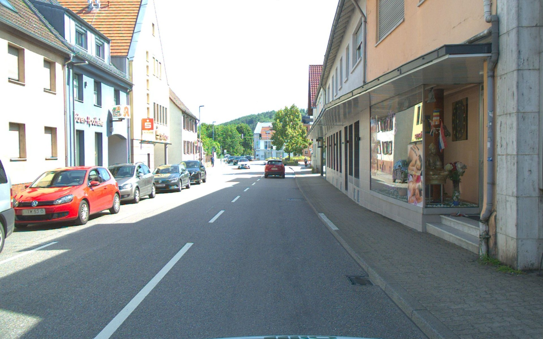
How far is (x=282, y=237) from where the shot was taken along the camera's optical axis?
31.3ft

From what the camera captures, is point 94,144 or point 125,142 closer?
point 94,144

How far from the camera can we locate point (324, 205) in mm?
15659

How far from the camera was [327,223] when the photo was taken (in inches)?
451

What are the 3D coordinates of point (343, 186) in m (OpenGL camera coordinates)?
(3.09, -0.84, -21.05)

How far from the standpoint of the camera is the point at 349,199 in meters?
17.3

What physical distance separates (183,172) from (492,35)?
2139 centimetres

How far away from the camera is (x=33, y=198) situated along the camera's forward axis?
11157 millimetres

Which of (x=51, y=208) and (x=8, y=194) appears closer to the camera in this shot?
(x=8, y=194)

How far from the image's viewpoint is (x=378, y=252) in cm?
753

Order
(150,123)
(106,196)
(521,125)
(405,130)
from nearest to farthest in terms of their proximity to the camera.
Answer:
(521,125), (405,130), (106,196), (150,123)

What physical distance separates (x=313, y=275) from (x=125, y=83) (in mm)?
24570

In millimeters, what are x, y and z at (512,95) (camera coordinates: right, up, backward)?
(3232, 923, -6229)

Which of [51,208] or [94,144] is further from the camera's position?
[94,144]

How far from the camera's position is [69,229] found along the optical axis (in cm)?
1093

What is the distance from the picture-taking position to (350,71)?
59.8ft

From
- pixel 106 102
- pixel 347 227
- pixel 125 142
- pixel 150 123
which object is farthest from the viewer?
pixel 150 123

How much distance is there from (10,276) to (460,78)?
7921 millimetres

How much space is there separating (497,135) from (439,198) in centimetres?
340

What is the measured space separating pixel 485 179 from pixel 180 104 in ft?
171

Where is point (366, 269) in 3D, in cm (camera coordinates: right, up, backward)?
(131, -143, -663)

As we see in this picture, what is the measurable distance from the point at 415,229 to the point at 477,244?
2.42 m

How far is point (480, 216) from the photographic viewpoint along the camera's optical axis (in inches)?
267
